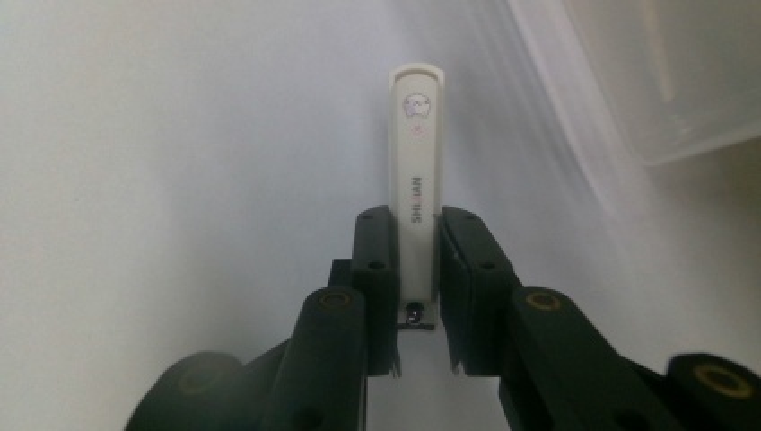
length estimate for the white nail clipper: 6 cm
